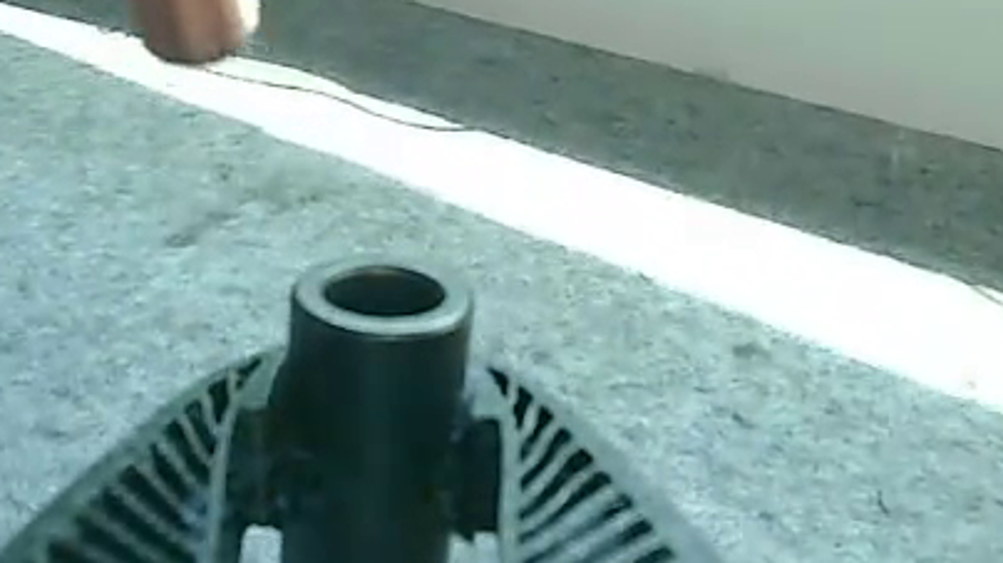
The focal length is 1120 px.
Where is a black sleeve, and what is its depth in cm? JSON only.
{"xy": [376, 440], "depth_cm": 11.2}
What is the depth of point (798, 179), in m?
0.427
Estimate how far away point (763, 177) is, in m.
0.427
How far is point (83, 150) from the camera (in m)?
0.442
